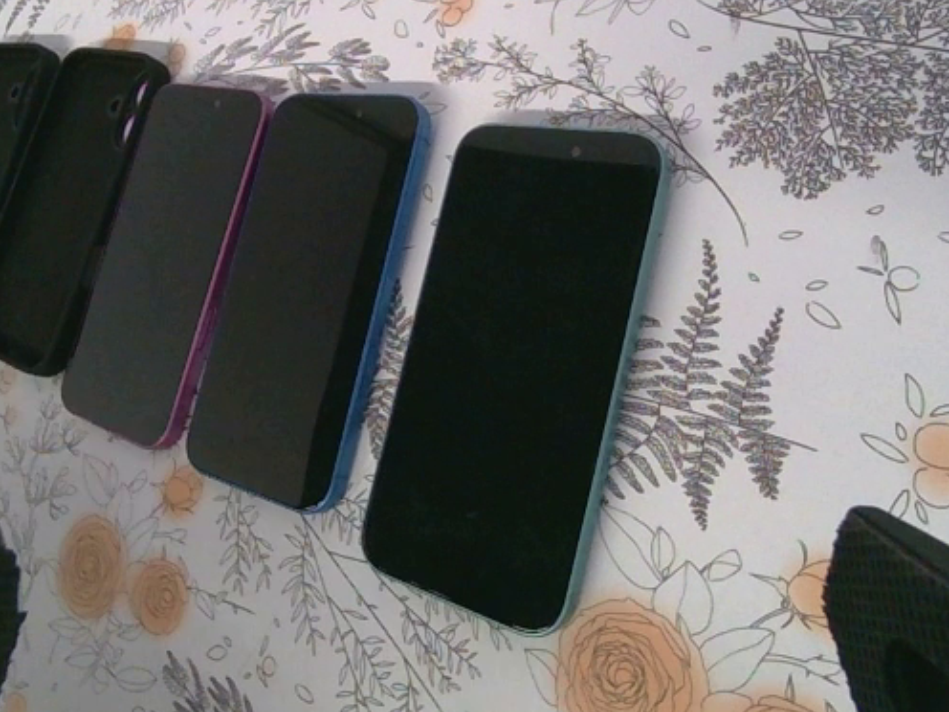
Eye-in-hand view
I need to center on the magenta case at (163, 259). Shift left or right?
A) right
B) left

B

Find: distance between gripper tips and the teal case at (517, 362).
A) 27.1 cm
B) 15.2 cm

B

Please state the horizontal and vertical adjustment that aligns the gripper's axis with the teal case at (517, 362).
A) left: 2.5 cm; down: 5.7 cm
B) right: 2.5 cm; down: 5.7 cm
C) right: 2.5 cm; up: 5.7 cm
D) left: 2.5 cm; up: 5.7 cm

B

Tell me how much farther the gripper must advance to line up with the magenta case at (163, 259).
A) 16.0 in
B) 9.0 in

B

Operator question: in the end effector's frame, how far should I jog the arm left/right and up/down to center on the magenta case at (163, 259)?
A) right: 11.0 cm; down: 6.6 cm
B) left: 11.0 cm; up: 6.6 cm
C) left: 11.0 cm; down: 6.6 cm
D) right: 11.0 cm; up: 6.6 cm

C

